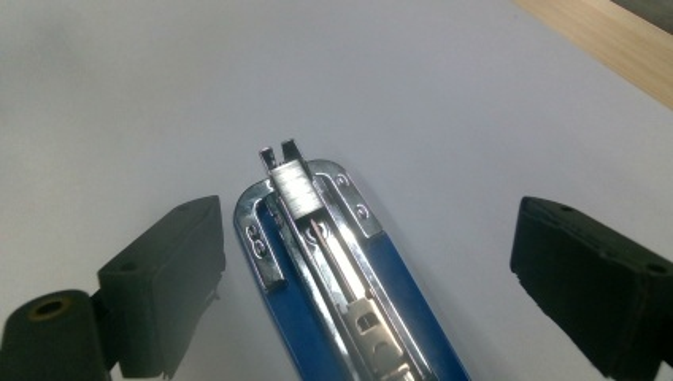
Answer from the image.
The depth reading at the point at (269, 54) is twenty-two centimetres.
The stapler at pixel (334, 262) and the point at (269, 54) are sixteen centimetres apart.
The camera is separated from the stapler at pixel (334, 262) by twelve centimetres.
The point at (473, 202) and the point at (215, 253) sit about twelve centimetres from each other.
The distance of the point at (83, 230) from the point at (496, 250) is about nineteen centimetres.
